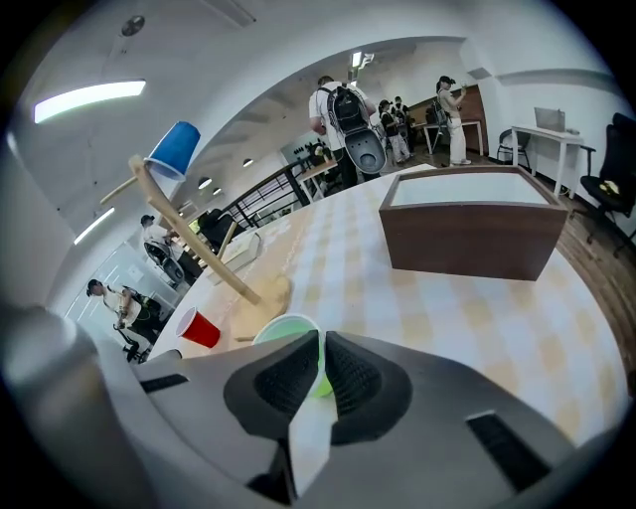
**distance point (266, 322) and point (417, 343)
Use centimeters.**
~22.2 cm

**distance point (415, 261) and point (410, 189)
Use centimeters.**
~11.1 cm

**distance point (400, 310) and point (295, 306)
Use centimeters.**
~16.7 cm

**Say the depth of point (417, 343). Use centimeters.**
~13.1 cm

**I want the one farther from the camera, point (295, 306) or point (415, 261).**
Point (295, 306)

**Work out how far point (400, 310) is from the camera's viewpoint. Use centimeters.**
~16.7 cm

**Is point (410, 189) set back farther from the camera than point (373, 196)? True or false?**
False

